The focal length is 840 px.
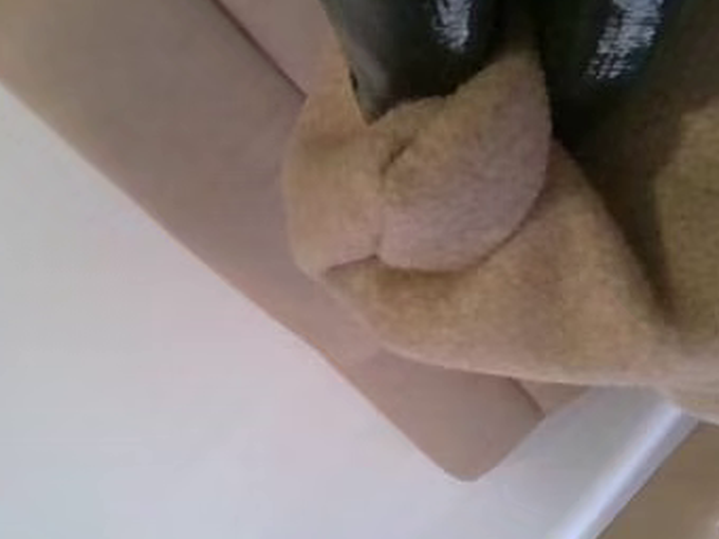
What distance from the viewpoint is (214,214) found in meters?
0.916

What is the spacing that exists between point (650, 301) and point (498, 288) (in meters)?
0.015

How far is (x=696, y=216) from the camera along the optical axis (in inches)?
3.33

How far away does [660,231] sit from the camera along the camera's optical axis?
8.6cm

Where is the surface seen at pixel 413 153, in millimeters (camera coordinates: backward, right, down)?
(-71, 5, -10)

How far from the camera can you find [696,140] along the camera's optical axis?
8.5 centimetres

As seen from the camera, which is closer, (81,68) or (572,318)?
(572,318)

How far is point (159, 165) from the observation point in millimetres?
889

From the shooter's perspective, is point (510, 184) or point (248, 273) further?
point (248, 273)

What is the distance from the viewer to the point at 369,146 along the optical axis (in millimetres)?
76

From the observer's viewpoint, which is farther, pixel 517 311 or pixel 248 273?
pixel 248 273

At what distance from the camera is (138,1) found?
2.732 ft

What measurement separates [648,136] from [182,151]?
2.737 ft

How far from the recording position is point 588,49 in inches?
2.77

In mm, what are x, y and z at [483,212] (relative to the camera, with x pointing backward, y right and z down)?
(-75, 11, -5)

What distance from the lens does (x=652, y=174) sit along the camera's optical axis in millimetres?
87

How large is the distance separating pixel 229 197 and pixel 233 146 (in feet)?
0.181

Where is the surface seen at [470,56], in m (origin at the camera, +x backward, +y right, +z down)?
(-0.069, 0.009, -0.018)

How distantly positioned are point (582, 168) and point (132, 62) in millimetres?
824

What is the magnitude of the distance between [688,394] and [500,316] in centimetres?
4.4
